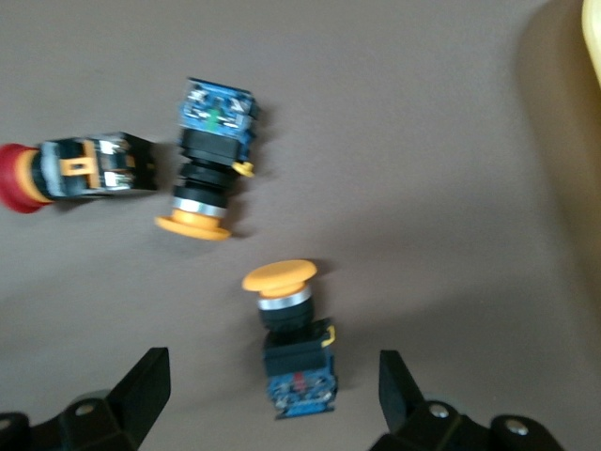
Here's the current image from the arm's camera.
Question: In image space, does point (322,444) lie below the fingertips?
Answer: Yes

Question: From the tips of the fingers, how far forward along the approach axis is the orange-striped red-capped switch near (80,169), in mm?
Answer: 28 millimeters

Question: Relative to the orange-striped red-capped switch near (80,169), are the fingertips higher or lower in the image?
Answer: Lower

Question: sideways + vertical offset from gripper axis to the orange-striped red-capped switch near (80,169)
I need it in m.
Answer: Left by 0.100 meters and up by 0.086 meters

